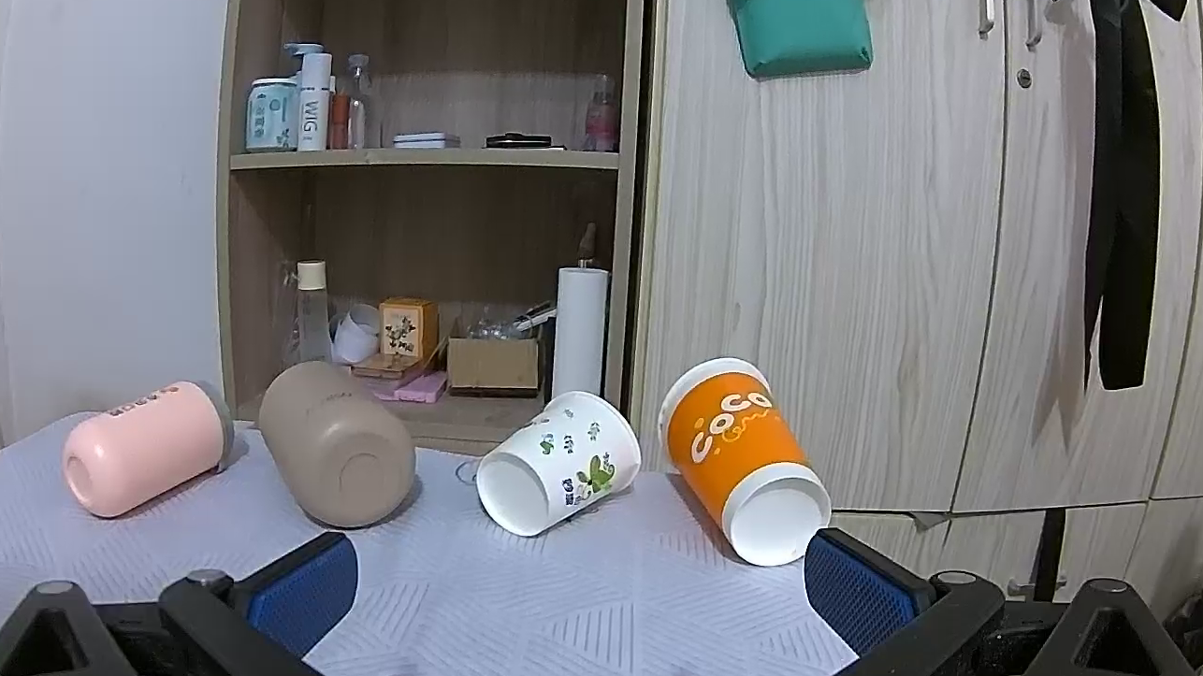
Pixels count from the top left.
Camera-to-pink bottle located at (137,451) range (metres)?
0.343 meters
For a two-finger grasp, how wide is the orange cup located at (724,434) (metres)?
0.066 meters
